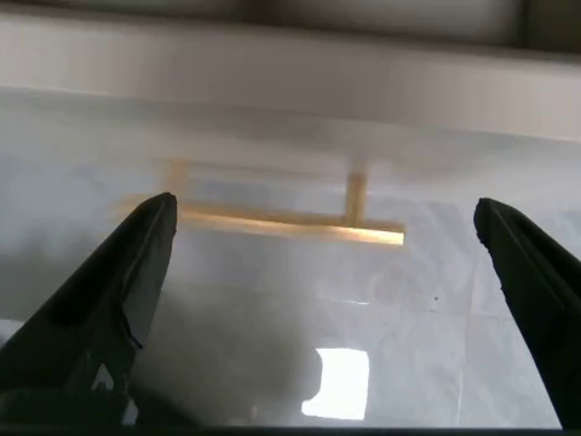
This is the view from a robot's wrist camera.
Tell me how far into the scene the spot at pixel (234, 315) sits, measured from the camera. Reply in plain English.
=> That's 65.1cm.
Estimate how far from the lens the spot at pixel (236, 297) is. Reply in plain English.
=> Around 65.0cm.
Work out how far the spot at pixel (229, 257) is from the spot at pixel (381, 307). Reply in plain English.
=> 25.4cm
